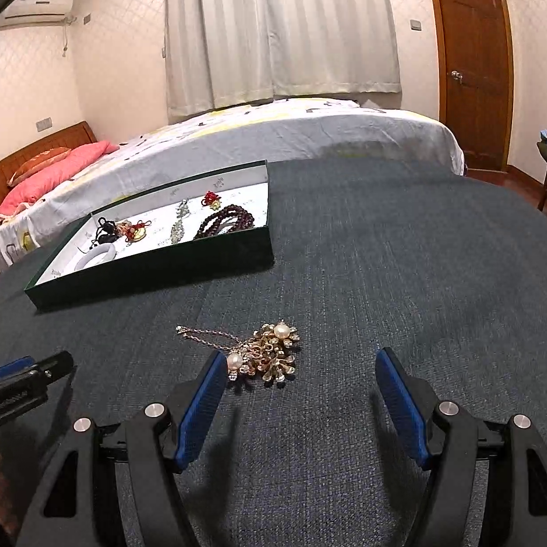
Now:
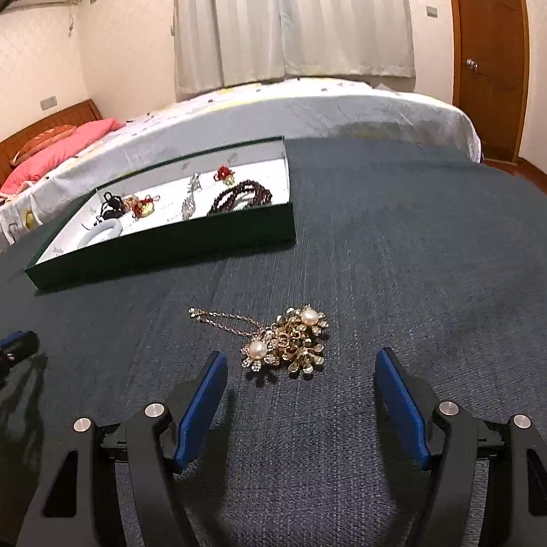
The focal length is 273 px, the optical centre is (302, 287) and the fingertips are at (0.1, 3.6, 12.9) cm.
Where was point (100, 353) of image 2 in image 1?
[95, 368]
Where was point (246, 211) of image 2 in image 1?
[230, 235]
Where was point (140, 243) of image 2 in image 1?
[132, 266]
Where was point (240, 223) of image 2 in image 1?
[224, 246]
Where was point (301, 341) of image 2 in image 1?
[274, 353]
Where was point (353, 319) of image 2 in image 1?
[324, 332]
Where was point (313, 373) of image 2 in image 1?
[285, 381]
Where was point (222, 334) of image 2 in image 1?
[205, 348]
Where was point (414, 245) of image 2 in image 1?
[388, 260]
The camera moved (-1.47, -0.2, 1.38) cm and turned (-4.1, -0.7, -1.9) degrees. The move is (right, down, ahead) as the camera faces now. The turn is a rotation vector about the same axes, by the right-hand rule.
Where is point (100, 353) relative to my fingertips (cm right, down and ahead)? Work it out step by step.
In image 1: (95, 368)
Lens distortion: too large to triangulate
Depth ~ 15.1 cm
Right of the camera ~ -14.5 cm
Down from the camera ~ 4.8 cm
Offset = (right, down, depth) - fingertips = (-14.5, 4.8, 15.1) - (0.1, 3.6, 12.9) = (-14.6, 1.2, 2.2) cm
Between the fingers? no
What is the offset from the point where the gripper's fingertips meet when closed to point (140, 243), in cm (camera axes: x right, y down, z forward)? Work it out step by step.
In image 1: (132, 266)
Lens distortion: too large to triangulate
Depth ~ 19.4 cm
Right of the camera ~ -13.4 cm
Down from the camera ~ -3.6 cm
Offset = (right, down, depth) - fingertips = (-13.4, -3.6, 19.4) - (0.1, 3.6, 12.9) = (-13.5, -7.2, 6.5) cm
Between the fingers? no
